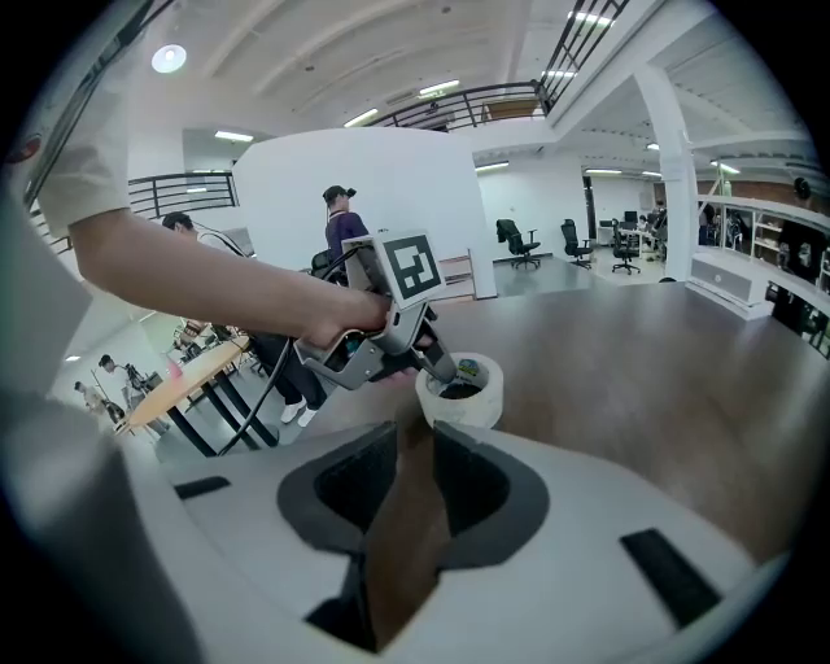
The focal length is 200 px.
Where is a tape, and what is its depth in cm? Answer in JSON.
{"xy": [480, 409], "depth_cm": 20.6}
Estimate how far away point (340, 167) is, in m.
2.068
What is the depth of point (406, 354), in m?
0.217
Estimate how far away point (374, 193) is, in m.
2.166
